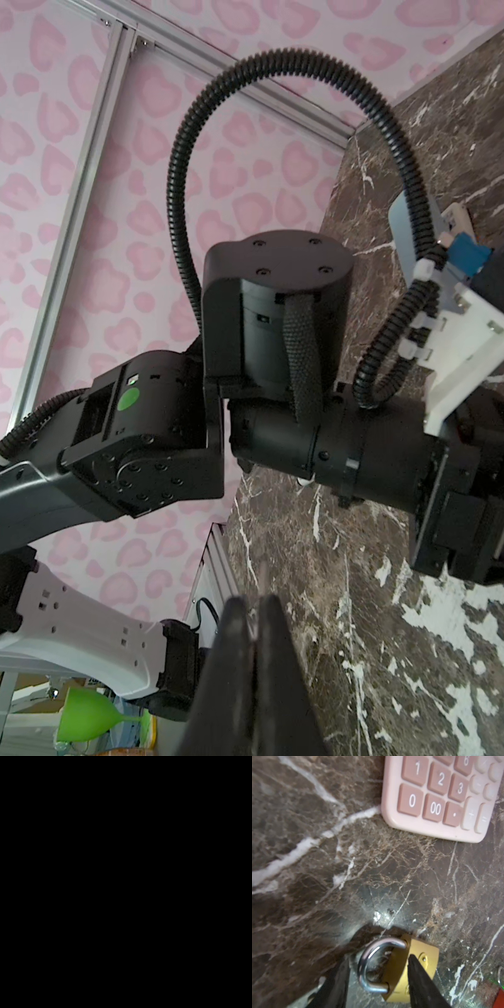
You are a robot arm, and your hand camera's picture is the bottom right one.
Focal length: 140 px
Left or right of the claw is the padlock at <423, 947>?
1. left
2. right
2
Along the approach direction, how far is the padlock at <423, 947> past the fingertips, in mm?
16 mm
